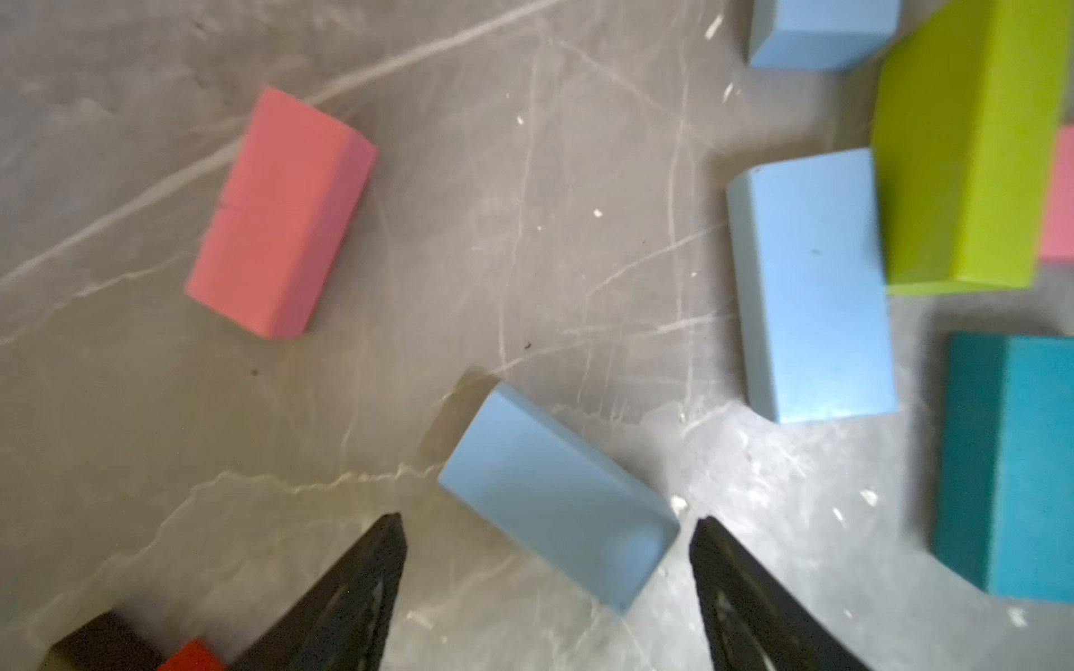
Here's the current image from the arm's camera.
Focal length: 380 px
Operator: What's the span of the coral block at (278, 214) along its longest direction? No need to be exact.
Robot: It comes to about 57 millimeters.
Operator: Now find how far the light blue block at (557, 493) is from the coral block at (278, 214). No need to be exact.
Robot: Roughly 101 millimeters in a straight line.
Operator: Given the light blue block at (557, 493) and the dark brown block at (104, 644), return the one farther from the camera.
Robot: The dark brown block lies farther out.
